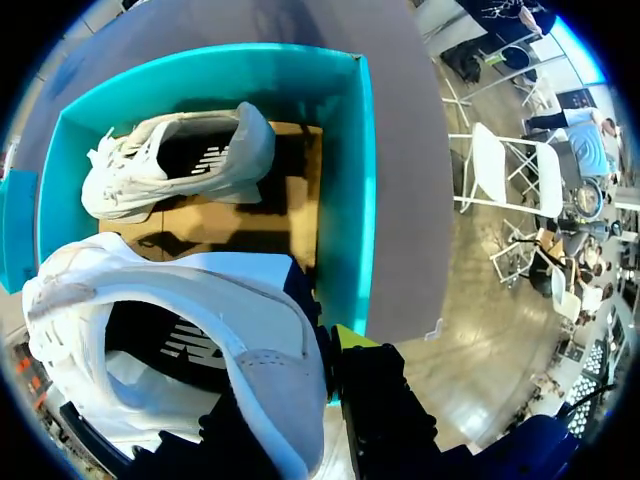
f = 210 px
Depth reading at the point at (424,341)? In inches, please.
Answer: It's about 51.4 inches away.
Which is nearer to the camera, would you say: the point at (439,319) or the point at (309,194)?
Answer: The point at (309,194), I think.
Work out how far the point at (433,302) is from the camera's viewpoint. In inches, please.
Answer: That's 12.9 inches.
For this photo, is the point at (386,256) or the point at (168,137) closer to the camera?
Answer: The nearer one is the point at (168,137).
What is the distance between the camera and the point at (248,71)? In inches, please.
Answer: About 5.3 inches from the camera.
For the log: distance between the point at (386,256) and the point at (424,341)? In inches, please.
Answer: Just about 55.3 inches.
